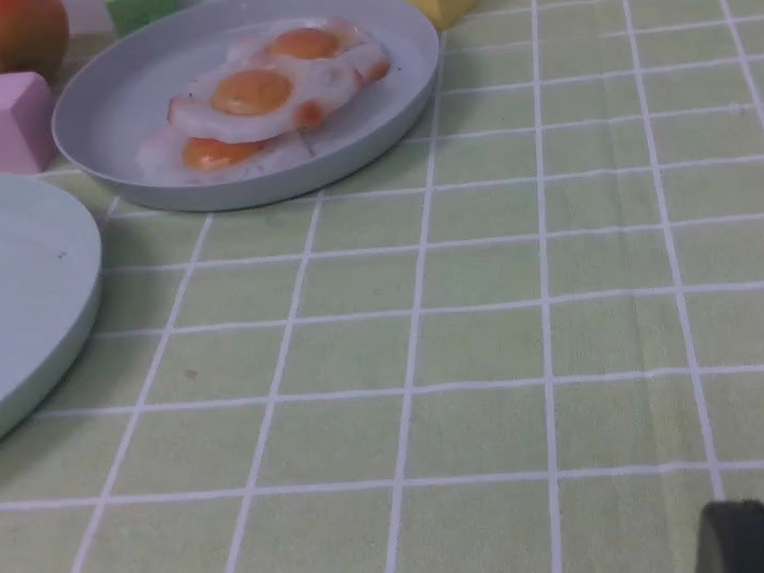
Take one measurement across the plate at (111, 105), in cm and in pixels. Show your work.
Physical size ≈ 18.2 cm
Edge pixels: (57, 139), (437, 63)
Size in pixels = √((437 − 57)² + (139 − 63)²) = 388 px
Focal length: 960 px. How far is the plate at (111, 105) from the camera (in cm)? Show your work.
Distance = focal length × physical size ÷ size in pixels = 960 × 18.2 ÷ 388 = 45.0 cm
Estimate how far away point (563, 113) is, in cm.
44.3
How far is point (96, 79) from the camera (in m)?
0.495
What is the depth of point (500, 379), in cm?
32.6
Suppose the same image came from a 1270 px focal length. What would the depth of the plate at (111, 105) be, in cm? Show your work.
Distance = focal length × physical size ÷ size in pixels = 1270 × 18.2 ÷ 388 = 59.6 cm
